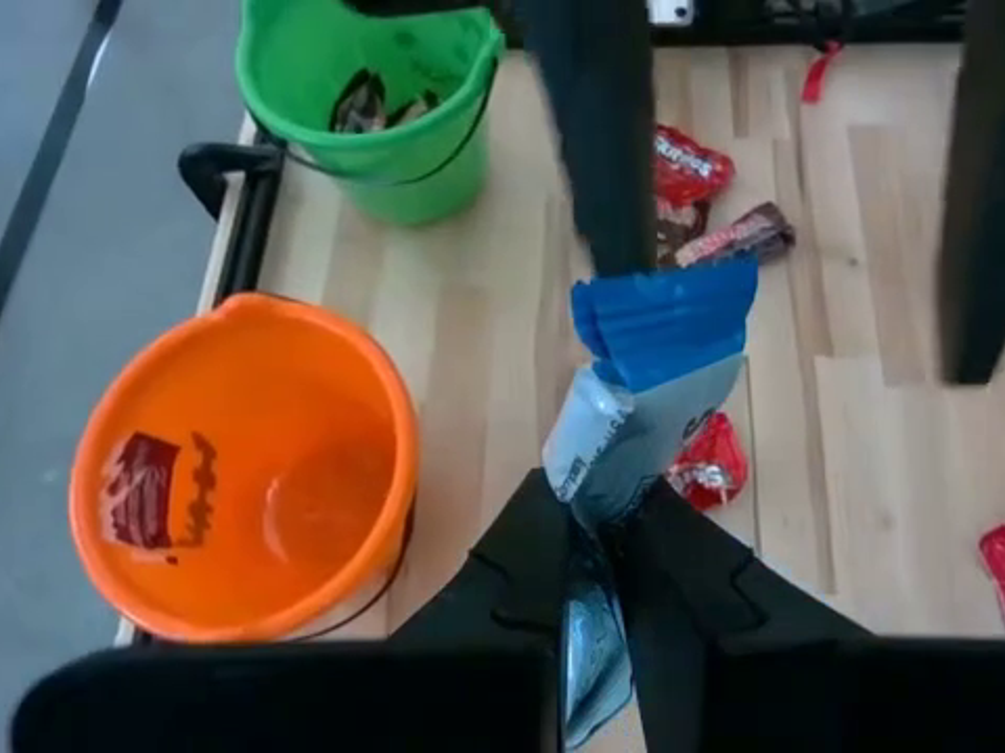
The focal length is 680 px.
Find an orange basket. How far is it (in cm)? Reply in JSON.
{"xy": [241, 488], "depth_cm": 42.5}
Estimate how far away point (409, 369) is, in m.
0.476
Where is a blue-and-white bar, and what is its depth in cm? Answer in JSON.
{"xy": [645, 388], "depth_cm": 8.3}
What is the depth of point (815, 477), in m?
0.429
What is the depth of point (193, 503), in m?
0.392
